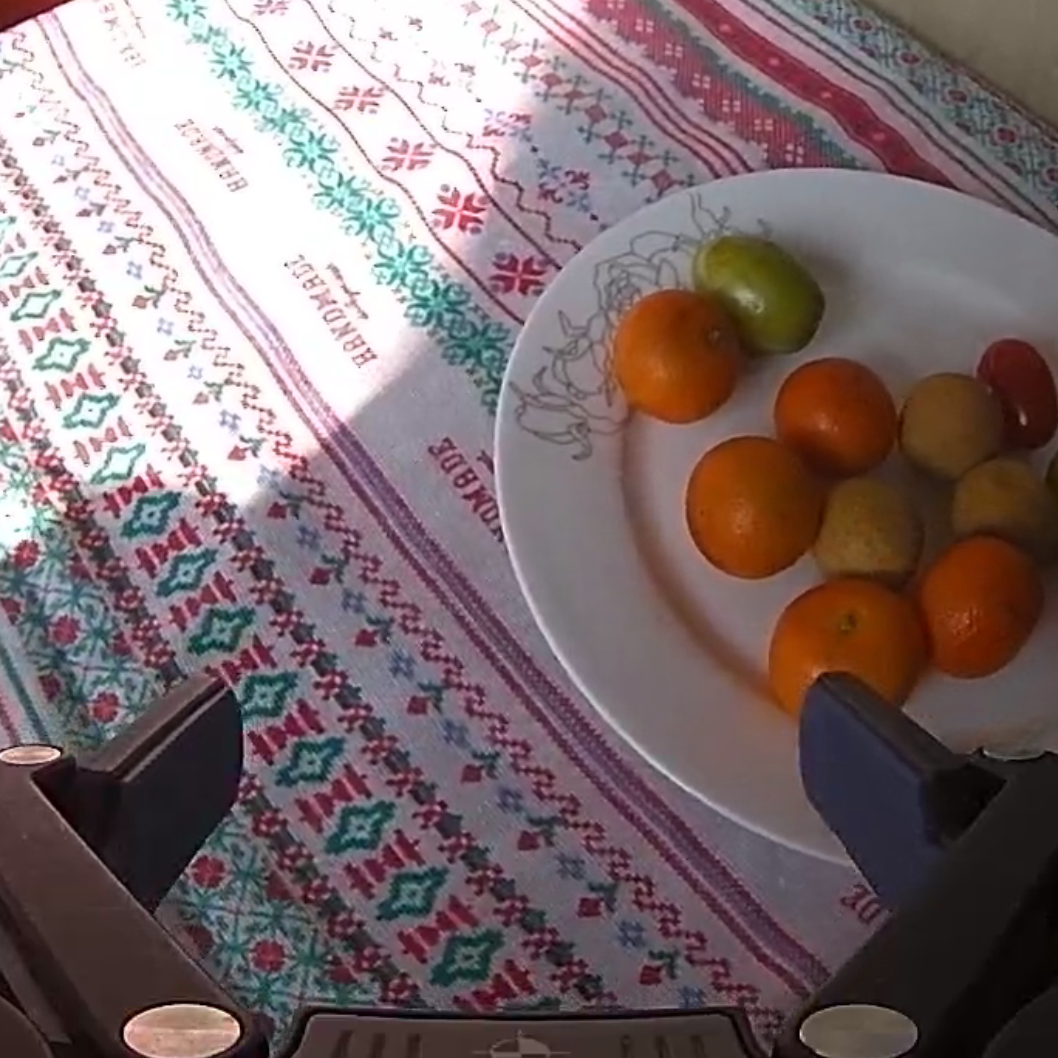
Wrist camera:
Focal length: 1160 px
Operator: Someone wants to drag the white plate near (x=928, y=276) to the orange fruit near (x=749, y=492). Do they drag it right or left in the picture?
Robot: Left.
Operator: As seen in the frame, should the white plate near (x=928, y=276) be carried up or down to reach the orange fruit near (x=749, y=492)?
Robot: Down.
Operator: Based on the photo, is the orange fruit near (x=749, y=492) too wide to grip with fingers that open to 0.07 m? Reply YES or NO.
Robot: NO.
